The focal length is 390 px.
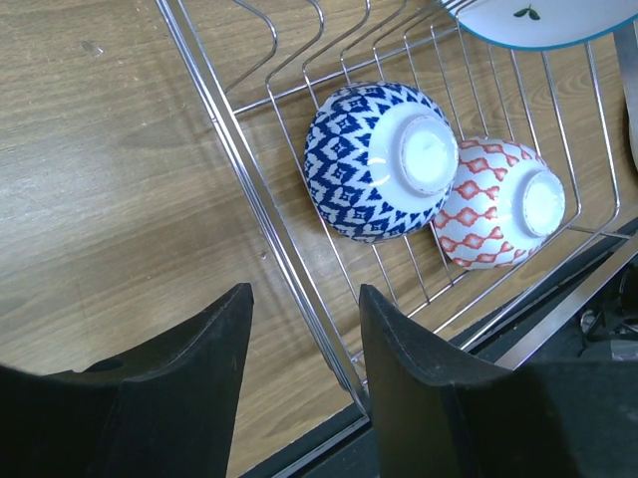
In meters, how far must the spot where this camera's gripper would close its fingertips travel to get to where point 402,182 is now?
0.116

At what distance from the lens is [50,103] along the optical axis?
0.221m

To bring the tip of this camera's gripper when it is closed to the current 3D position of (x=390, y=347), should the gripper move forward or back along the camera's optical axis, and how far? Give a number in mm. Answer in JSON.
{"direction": "back", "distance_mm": 63}

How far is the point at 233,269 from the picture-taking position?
0.900 ft

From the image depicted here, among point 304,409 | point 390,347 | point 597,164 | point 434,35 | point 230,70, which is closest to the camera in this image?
point 390,347

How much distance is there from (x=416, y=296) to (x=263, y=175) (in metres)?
0.173

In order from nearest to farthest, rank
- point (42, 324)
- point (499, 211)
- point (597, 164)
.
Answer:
1. point (42, 324)
2. point (499, 211)
3. point (597, 164)

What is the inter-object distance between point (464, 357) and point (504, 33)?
0.307m

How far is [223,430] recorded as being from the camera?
10.8cm

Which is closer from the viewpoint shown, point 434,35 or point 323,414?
point 323,414

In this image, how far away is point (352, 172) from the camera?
0.236 m

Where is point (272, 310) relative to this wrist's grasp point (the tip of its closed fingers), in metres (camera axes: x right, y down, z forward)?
(-0.030, 0.031, 0.140)

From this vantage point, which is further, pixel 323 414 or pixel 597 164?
pixel 597 164

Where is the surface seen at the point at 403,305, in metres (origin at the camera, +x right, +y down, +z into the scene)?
(0.072, 0.054, 0.344)

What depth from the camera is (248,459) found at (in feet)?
0.947

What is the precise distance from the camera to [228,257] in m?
0.272

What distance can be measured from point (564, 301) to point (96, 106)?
339mm

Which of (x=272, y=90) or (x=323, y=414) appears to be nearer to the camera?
(x=272, y=90)

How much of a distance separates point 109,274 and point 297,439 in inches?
7.45

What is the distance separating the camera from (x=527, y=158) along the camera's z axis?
11.67 inches

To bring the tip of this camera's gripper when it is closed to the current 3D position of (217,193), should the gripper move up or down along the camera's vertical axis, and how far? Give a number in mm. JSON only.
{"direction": "up", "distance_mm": 53}

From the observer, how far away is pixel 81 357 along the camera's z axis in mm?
236

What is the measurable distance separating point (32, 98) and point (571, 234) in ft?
1.678

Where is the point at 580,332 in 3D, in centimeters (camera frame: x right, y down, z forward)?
(30.9, 10.6, 46.1)

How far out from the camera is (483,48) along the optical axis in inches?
14.44

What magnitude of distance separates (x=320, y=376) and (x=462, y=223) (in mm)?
164

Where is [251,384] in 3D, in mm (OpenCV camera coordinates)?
(-51, 104, 286)
